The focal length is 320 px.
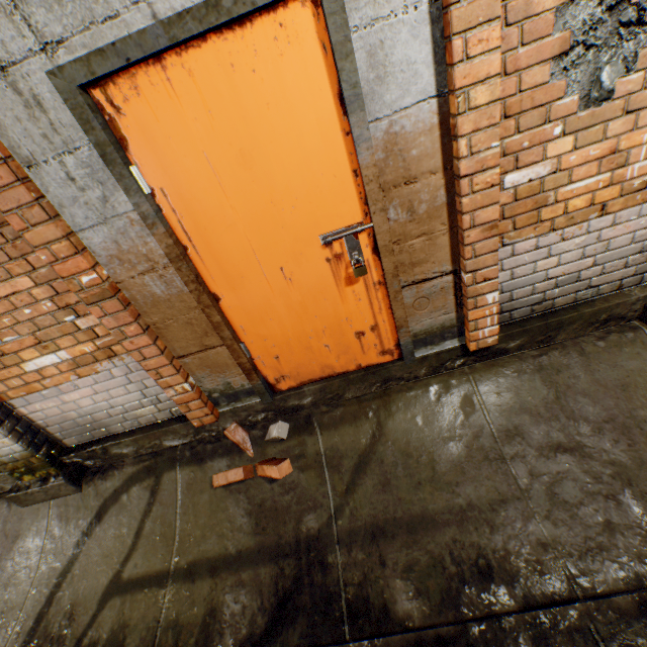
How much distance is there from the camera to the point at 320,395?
8.64 ft

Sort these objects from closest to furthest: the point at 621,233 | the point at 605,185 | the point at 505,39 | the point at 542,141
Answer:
the point at 505,39, the point at 542,141, the point at 605,185, the point at 621,233

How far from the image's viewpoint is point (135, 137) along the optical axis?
1544mm

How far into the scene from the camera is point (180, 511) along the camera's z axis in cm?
258

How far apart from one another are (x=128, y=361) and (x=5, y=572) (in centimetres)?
219

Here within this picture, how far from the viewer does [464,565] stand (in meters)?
1.89

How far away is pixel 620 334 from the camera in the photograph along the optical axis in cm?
236

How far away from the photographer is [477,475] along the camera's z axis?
7.17ft

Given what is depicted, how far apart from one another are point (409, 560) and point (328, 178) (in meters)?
2.30

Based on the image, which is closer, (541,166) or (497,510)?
(541,166)

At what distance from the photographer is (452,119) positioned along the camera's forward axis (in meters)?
1.55

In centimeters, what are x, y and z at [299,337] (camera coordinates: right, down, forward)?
(-17, 10, 231)

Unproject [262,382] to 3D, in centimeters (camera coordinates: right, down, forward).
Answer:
(-47, 46, 249)

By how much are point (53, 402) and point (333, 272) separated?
98.1 inches

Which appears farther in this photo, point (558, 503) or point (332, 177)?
point (558, 503)

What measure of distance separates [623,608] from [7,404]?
167 inches

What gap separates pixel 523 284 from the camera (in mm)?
2268

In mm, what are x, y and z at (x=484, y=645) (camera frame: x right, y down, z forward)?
(852, 1701, 1709)

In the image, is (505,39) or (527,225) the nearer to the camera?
(505,39)

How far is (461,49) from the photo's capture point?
1.36 m

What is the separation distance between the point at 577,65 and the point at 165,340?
276cm

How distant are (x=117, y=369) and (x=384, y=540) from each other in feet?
7.37

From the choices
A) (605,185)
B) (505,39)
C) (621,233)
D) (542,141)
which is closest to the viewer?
(505,39)
